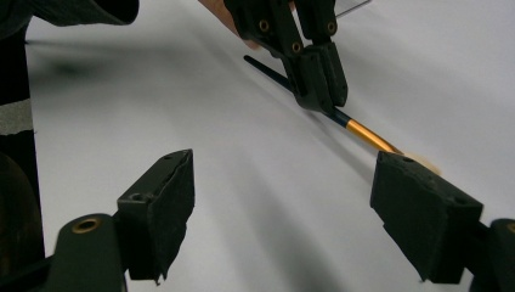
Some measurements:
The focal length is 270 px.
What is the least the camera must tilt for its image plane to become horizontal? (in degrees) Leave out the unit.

36

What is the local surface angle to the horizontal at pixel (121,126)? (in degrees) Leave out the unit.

0

